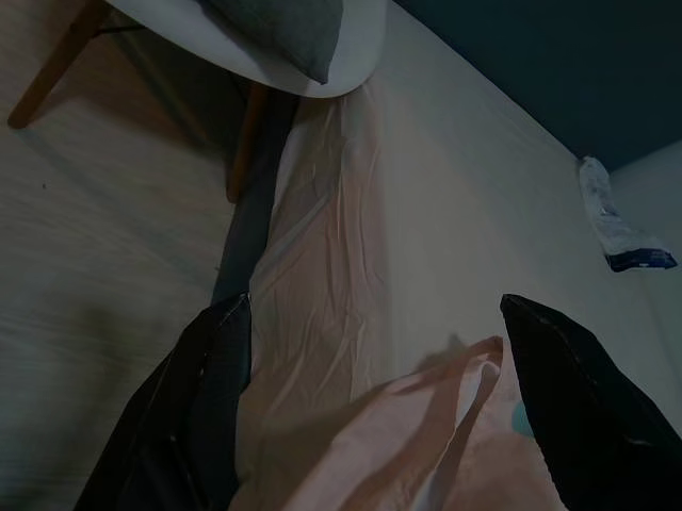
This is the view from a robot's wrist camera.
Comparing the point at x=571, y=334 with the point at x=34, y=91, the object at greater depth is the point at x=34, y=91.
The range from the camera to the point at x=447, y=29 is 88 cm.
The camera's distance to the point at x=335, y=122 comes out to 62 cm.
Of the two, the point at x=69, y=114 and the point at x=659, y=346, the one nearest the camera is the point at x=69, y=114.
